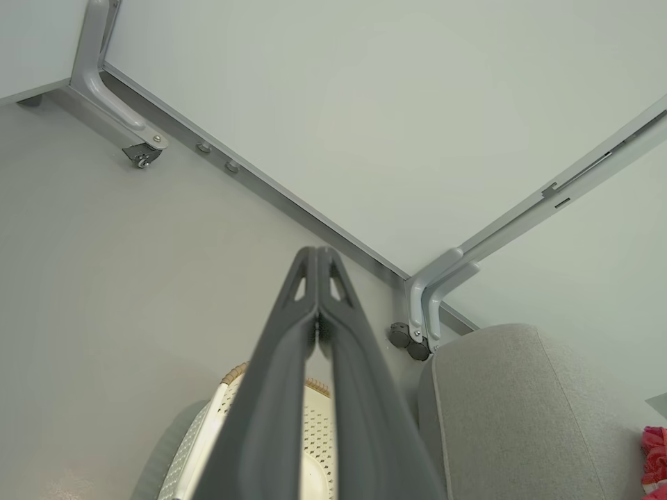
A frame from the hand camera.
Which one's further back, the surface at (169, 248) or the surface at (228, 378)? The surface at (169, 248).
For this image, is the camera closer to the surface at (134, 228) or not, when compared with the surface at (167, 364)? no
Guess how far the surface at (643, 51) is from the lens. Approximately 60.6 cm.
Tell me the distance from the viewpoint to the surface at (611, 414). It's about 55.2 cm away.
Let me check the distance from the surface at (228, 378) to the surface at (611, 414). My estimate is 58.6 cm.
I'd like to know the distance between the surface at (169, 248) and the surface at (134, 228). The distance is about 7.2 cm.
